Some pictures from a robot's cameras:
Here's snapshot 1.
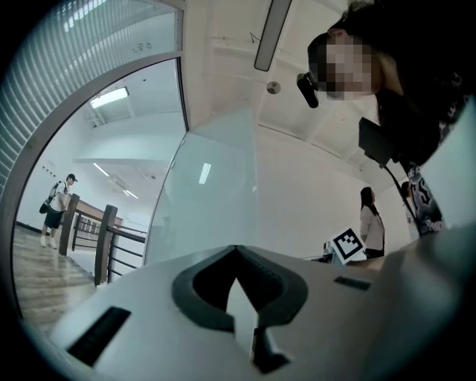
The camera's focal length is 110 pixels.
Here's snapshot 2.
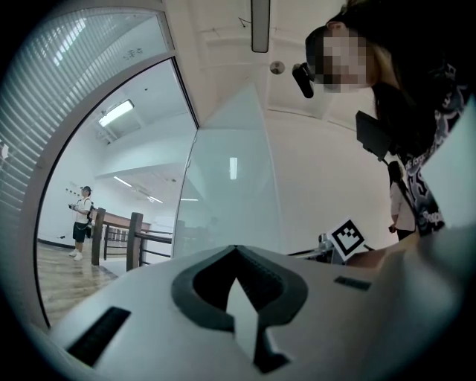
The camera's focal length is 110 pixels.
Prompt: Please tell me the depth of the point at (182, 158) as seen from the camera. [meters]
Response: Roughly 1.80 m.

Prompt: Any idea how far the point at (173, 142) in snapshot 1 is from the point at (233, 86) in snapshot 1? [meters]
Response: Roughly 1.60 m.

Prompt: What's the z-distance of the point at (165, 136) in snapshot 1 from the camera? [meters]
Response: Roughly 1.86 m.

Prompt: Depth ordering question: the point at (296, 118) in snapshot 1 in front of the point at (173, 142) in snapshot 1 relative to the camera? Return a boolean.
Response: False

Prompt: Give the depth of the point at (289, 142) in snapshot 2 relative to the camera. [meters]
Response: Roughly 1.60 m.

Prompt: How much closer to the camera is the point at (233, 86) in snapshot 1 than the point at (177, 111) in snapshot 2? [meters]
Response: 0.45 m.

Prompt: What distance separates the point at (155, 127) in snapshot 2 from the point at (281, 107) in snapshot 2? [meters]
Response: Roughly 3.04 m.

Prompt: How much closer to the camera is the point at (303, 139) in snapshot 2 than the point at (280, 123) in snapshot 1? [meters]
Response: 0.72 m.

